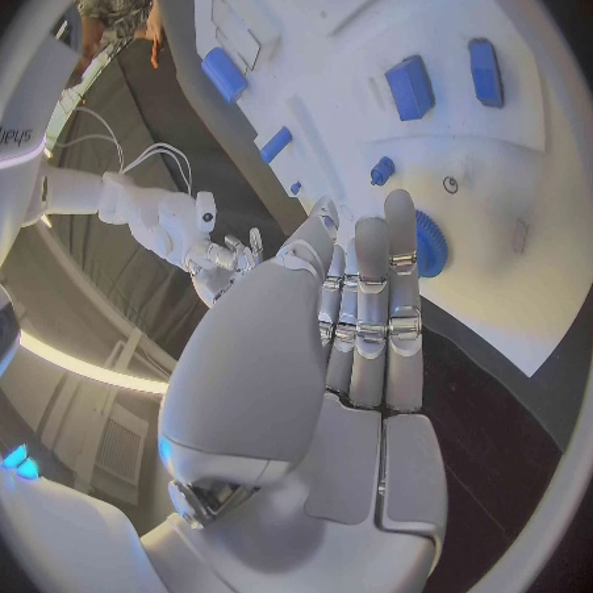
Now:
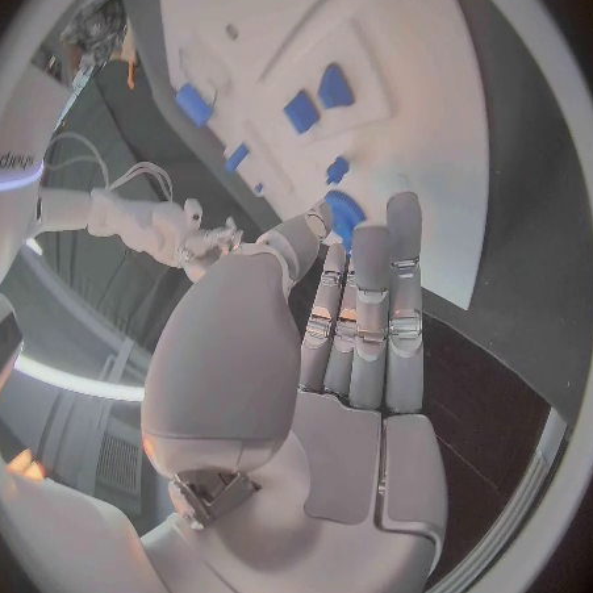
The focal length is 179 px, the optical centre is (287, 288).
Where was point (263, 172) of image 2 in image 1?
[305, 168]
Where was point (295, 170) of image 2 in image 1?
[356, 171]
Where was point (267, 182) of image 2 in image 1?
[308, 180]
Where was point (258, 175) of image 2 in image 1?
[297, 171]
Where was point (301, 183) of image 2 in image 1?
[362, 189]
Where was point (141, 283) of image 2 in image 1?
[154, 274]
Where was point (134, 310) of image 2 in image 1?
[145, 301]
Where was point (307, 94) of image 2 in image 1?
[419, 62]
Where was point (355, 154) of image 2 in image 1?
[467, 170]
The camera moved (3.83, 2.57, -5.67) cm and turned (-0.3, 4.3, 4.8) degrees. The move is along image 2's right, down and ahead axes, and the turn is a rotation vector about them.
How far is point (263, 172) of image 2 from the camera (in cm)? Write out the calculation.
Match in image 1: (305, 168)
Lens distortion: too large to triangulate
Depth ~ 26.4 cm
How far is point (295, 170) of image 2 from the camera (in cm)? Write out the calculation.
Match in image 1: (356, 171)
Lens distortion: too large to triangulate
Depth ~ 21.6 cm
